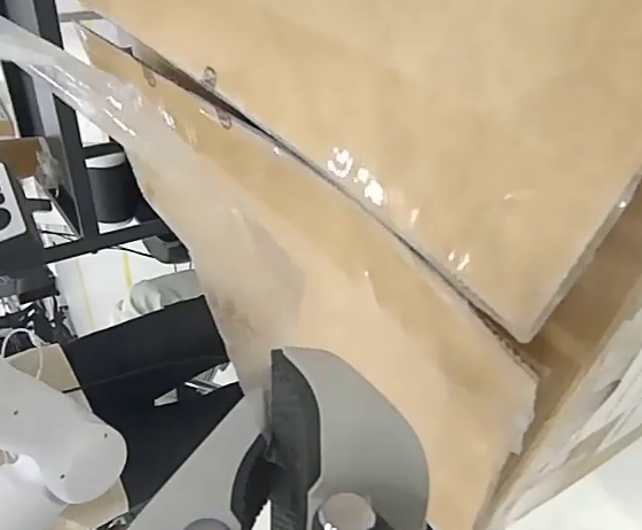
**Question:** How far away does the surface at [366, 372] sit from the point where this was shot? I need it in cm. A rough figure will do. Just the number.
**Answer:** 22

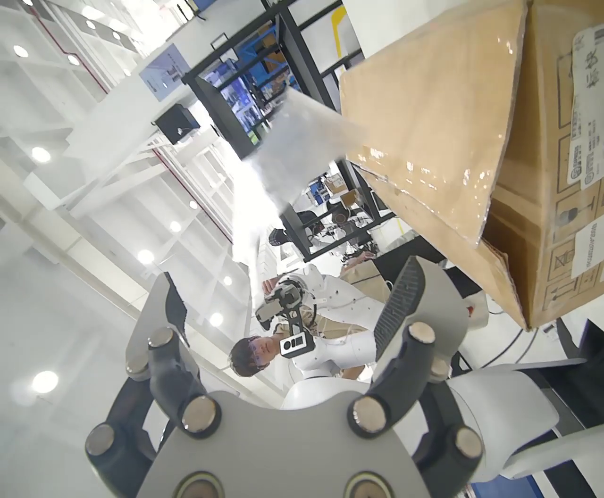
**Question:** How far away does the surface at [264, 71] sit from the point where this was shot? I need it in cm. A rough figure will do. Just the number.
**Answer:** 310

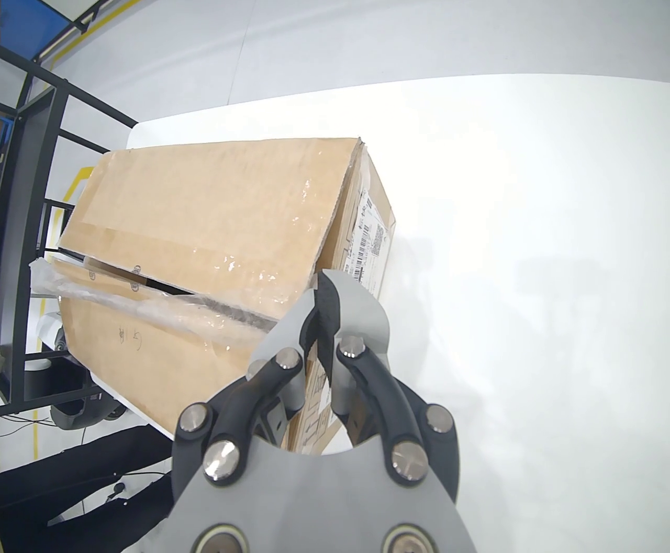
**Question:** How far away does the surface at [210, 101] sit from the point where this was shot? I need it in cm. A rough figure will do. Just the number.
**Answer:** 128

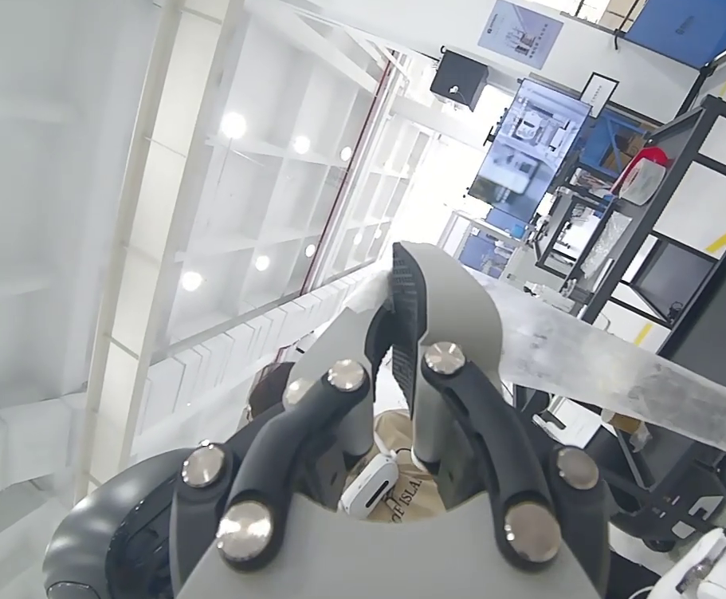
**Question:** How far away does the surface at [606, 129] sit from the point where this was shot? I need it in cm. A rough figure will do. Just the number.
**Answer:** 314

